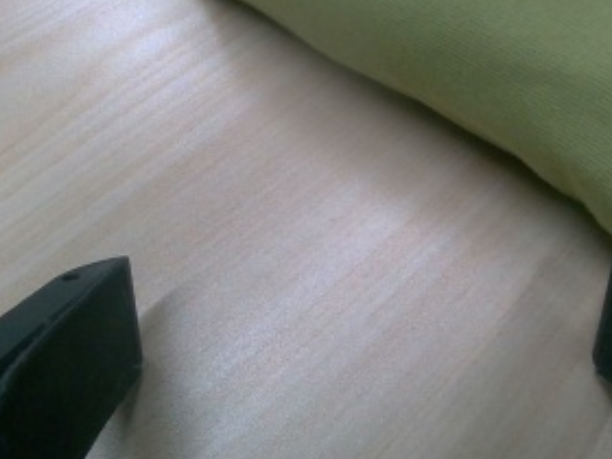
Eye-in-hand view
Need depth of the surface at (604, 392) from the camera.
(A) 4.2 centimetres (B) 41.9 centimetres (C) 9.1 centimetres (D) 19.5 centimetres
(C) 9.1 centimetres
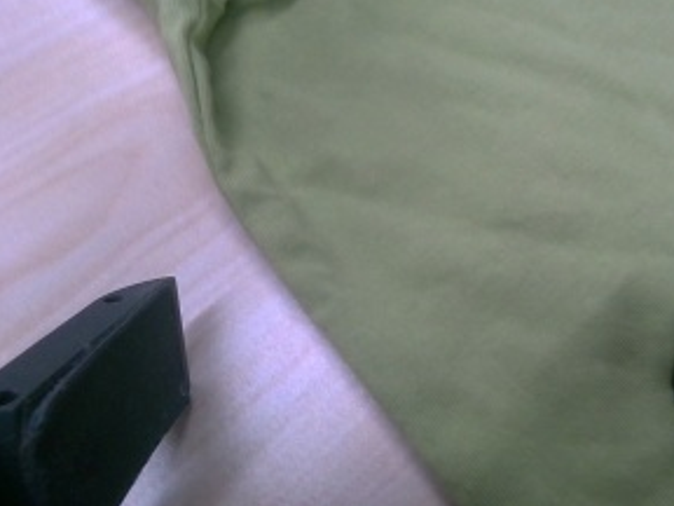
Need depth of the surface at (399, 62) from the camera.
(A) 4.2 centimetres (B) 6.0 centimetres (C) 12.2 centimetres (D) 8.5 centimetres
(C) 12.2 centimetres
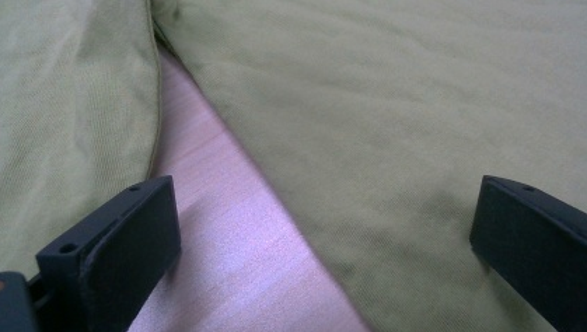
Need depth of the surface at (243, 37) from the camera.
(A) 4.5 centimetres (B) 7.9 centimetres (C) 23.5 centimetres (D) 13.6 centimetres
(D) 13.6 centimetres
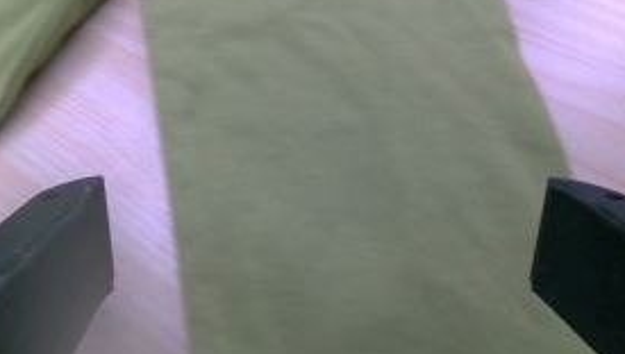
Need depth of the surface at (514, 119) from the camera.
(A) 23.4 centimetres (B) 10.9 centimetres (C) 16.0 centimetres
(C) 16.0 centimetres
